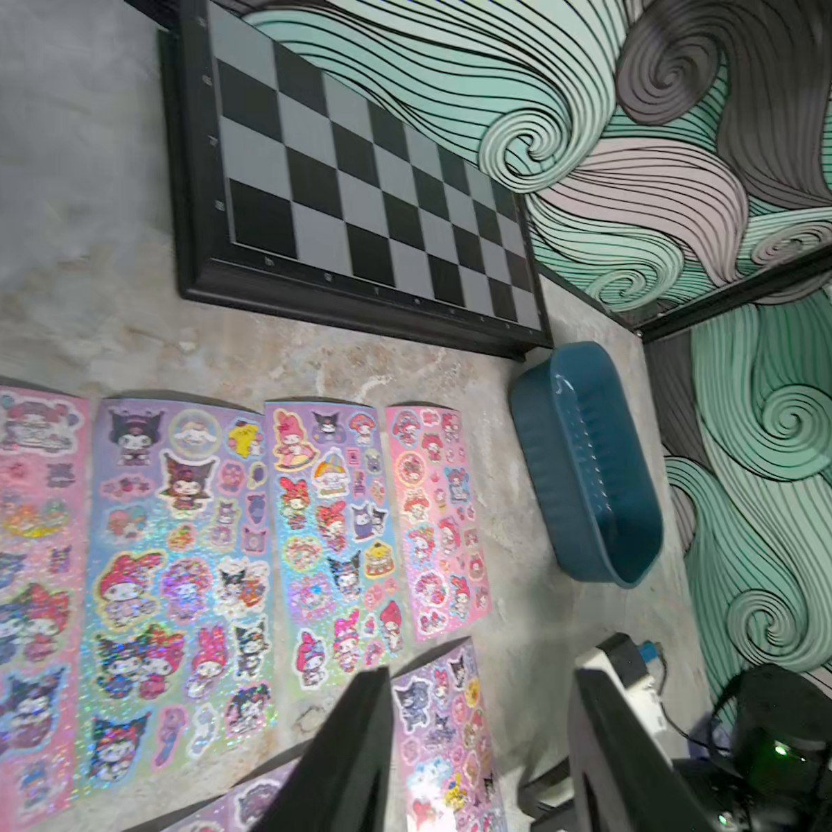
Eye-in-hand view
What's the remaining forward stroke to the chessboard at pixel [340, 223] in millimeters? Leave out the unit.
Answer: 297
does the gripper need to shift left to line up with the chessboard at pixel [340, 223]
Write 1 for yes and 0 for no.
Answer: 1
What's the image-vertical offset of the chessboard at pixel [340, 223] from the gripper's line in the wrist camera in millimeters?
Answer: up by 57
